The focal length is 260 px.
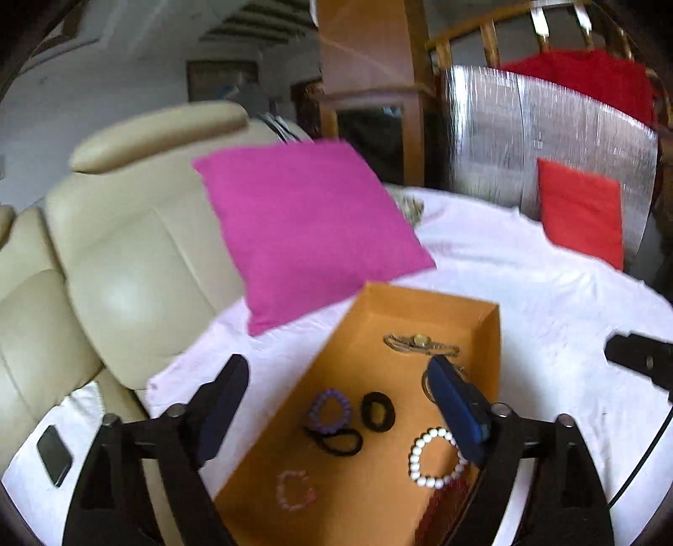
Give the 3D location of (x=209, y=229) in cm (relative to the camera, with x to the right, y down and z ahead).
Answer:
(-23.4, -10.8, 42.9)

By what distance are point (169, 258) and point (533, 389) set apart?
23.33 inches

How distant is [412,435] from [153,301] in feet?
1.388

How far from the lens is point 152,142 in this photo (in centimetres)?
40.0

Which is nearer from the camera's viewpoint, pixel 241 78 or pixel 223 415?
pixel 223 415

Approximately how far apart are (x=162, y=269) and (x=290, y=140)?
608 millimetres

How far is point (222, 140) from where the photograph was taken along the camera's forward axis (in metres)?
0.566

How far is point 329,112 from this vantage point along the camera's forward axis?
853 millimetres

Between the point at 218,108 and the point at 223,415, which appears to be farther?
the point at 218,108

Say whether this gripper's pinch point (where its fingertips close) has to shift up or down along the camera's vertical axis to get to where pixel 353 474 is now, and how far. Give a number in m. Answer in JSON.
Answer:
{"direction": "down", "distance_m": 0.150}

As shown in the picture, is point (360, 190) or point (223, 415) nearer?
point (223, 415)

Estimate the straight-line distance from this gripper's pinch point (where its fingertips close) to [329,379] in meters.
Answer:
0.195

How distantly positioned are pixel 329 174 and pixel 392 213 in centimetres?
15.1

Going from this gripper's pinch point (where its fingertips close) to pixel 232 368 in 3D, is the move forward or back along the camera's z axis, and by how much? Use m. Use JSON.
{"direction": "back", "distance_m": 0.038}

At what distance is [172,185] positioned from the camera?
0.449 meters

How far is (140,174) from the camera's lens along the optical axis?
40.2 centimetres

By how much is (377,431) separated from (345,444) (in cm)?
3.7

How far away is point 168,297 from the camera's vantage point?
1.201ft

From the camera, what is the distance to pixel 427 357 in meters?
0.321

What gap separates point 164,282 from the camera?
366 millimetres

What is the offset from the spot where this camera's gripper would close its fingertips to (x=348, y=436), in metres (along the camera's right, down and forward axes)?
(0.013, 0.124, 0.114)

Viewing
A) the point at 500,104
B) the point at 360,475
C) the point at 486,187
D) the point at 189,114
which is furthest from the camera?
the point at 486,187

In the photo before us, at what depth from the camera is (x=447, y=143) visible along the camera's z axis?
87.9 cm

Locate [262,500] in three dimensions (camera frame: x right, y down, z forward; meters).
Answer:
(-0.073, 0.210, 0.184)

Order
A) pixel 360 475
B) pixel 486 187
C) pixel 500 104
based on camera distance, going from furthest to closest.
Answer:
pixel 486 187 → pixel 500 104 → pixel 360 475

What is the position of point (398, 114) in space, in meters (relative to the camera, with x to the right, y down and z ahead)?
(0.217, -0.614, 0.738)

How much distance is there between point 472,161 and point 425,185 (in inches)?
10.28
